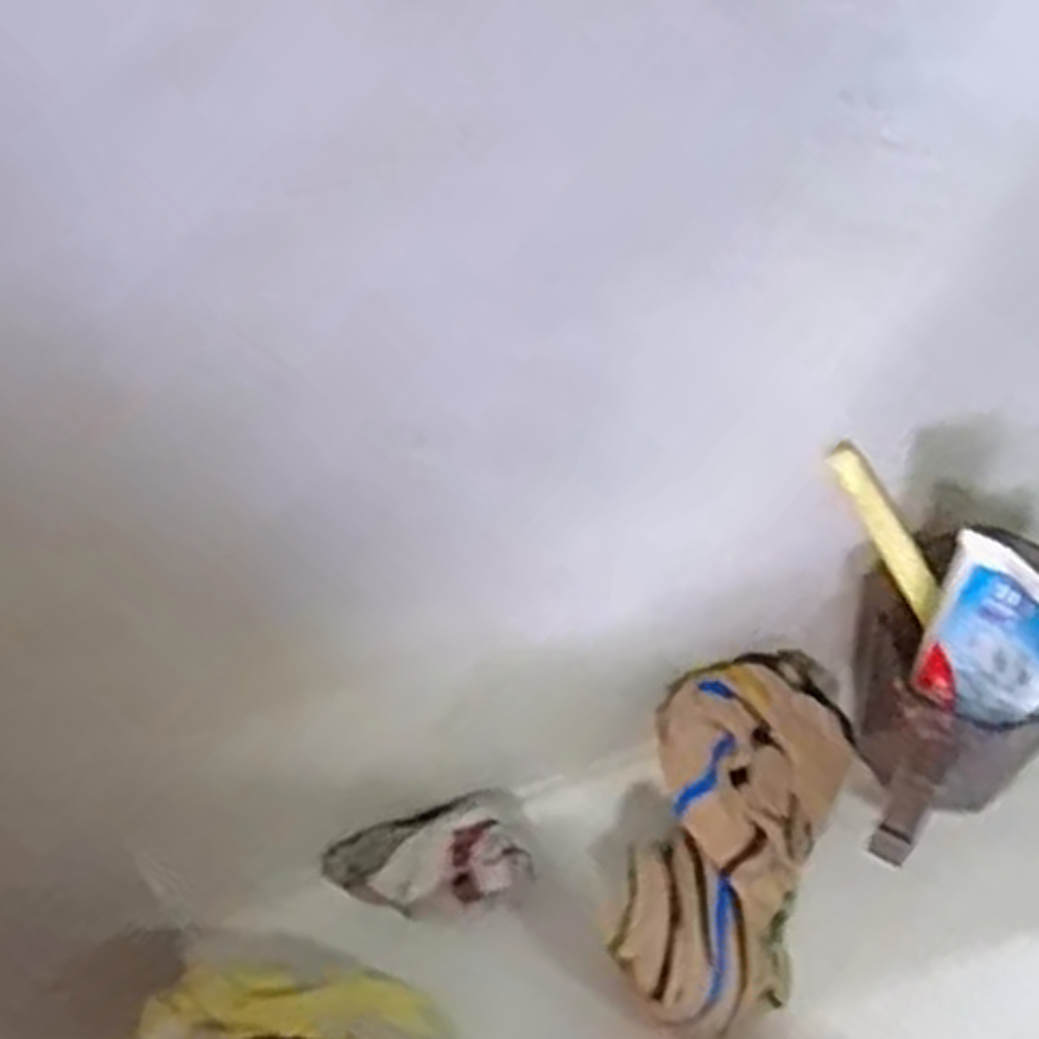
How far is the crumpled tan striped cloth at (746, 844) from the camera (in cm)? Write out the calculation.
Opposite edges: (778, 650), (699, 1038)
Physical size ≈ 14.6 cm
Size in the image = √((778 - 699)² + (1038 - 650)²) = 396 px
Focal length ≈ 1500 px
Distance from the camera = focal length · physical size / size in the image = 1500 · 14.6 / 396 = 55.3 cm
